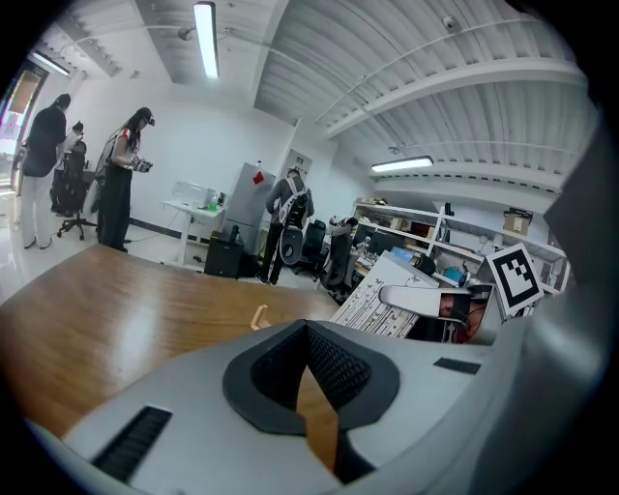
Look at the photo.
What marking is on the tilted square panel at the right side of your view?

It has a black-and-white blocky square pattern, like a fiducial marker.

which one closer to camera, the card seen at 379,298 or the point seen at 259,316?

The card

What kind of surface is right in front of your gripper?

It is a brown wooden tabletop with a slightly shiny finish.

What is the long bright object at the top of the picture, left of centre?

It is a long fluorescent-style ceiling light that is switched on.

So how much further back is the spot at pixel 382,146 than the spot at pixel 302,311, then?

1.89 m

